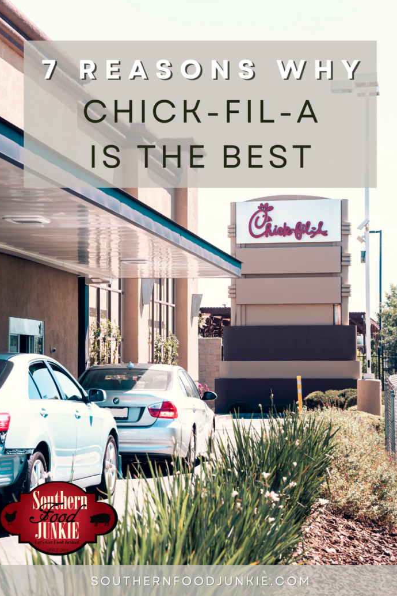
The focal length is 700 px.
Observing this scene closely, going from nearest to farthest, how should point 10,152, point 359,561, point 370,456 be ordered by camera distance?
1. point 359,561
2. point 10,152
3. point 370,456

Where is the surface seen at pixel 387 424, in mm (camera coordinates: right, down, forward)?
(3396, 2274, 12555)

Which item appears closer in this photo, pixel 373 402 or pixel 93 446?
pixel 93 446

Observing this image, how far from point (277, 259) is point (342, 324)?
14.3ft

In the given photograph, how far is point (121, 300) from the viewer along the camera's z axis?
77.9ft

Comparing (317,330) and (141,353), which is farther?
(317,330)

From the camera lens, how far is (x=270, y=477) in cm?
640

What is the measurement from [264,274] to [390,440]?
868 inches

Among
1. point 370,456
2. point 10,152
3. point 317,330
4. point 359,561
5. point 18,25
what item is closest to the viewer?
point 359,561

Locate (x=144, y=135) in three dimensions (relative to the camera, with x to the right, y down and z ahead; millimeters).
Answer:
(-1848, -5535, 23734)

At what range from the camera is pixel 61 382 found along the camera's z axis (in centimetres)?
805

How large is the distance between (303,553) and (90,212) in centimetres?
642

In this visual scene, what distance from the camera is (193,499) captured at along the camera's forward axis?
15.5ft

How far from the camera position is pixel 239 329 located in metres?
33.0

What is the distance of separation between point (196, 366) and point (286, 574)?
26.3 m

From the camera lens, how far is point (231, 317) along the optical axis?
3394 cm

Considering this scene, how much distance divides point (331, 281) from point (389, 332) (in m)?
16.8

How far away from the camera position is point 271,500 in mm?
5149

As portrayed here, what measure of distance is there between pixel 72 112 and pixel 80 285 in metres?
4.47

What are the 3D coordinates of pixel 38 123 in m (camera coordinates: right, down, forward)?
(-3.57, -3.88, 15.56)

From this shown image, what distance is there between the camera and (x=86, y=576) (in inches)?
135

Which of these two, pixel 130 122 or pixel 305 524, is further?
pixel 130 122

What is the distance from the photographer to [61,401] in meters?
7.52
